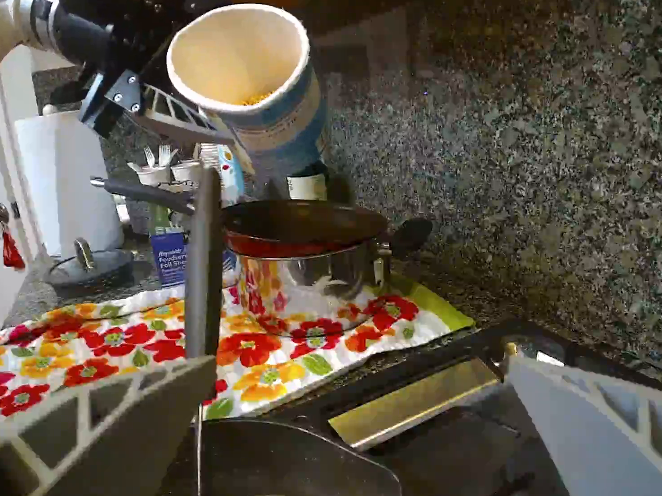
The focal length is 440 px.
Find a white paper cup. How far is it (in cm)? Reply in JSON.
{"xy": [244, 50], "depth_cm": 27.7}
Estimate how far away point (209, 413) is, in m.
0.383
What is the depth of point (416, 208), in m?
0.675
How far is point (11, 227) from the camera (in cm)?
142.4
